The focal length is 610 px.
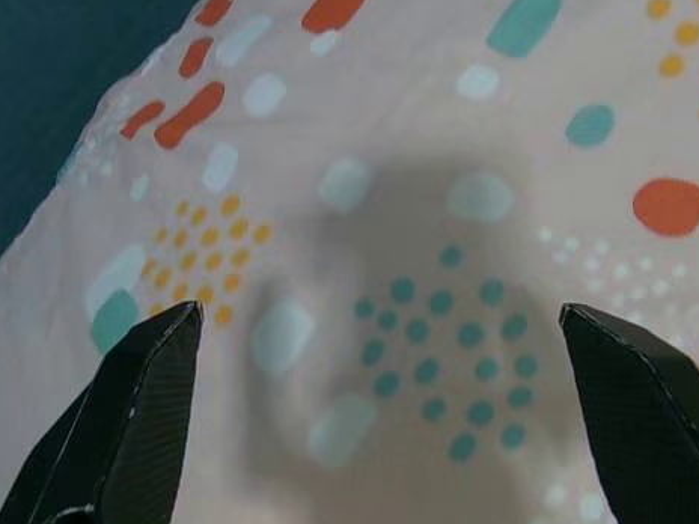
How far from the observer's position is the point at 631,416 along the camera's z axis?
0.090m

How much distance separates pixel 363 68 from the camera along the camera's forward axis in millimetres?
212

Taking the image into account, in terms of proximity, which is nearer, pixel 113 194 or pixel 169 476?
pixel 169 476

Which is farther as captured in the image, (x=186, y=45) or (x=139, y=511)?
(x=186, y=45)

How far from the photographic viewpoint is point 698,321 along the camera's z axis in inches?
7.34

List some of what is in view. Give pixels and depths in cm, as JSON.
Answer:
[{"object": "dotted fabric", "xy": [454, 234], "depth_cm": 18.9}]

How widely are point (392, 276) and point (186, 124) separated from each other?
10.7cm

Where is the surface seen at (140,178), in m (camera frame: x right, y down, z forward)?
(-0.080, -0.032, 0.231)

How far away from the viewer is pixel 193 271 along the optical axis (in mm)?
202

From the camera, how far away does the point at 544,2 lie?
20.3 centimetres

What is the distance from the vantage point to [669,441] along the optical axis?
80 millimetres

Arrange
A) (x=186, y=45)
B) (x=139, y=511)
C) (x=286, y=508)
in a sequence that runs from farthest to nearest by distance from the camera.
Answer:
(x=186, y=45) > (x=286, y=508) > (x=139, y=511)

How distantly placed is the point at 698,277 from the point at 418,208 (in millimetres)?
90

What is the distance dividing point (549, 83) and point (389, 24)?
2.38 inches

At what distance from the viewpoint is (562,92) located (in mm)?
196

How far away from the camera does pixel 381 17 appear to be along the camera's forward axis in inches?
8.61

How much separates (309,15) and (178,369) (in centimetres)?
17.7

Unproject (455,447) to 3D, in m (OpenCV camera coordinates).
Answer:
(0.031, 0.054, 0.177)
